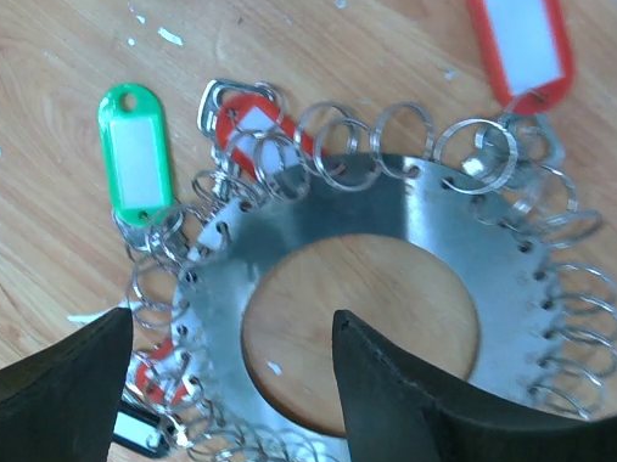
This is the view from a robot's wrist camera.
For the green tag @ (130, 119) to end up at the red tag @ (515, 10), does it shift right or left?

right

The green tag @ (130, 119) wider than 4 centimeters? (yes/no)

no

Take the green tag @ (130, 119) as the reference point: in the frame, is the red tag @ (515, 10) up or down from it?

up

